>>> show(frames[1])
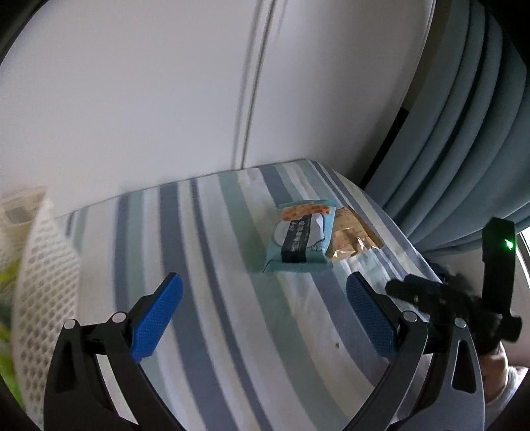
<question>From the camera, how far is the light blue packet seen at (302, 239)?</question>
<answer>8.3 inches.</answer>
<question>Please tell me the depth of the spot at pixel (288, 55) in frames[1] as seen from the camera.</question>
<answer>8.6 inches.</answer>
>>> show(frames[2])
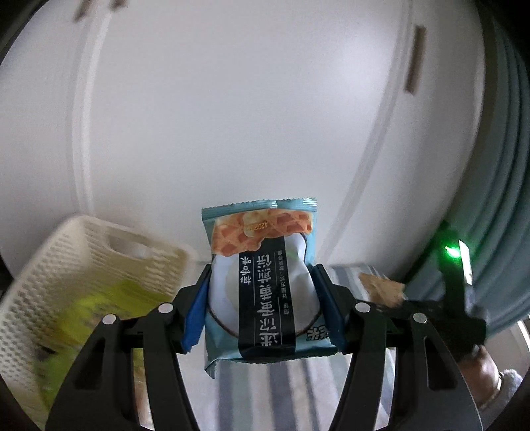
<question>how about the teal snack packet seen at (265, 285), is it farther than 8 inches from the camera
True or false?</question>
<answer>False.</answer>
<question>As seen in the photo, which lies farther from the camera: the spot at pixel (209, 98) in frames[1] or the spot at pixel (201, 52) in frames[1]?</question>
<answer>The spot at pixel (209, 98) in frames[1].</answer>
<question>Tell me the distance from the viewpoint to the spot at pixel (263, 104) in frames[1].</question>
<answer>10.6 inches.</answer>
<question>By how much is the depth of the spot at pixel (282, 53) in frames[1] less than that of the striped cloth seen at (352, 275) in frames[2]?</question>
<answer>6.7 inches.</answer>
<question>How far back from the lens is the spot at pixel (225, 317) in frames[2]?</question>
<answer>3.3 inches.</answer>
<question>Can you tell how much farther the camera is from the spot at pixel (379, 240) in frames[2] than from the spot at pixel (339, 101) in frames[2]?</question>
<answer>8.5 inches.</answer>
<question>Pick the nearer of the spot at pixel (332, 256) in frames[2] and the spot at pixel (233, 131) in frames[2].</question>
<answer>The spot at pixel (233, 131) in frames[2].</answer>
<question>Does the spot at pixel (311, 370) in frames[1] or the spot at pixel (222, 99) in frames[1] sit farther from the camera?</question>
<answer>The spot at pixel (222, 99) in frames[1].</answer>
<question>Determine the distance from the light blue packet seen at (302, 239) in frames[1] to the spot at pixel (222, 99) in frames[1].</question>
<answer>8.0 inches.</answer>
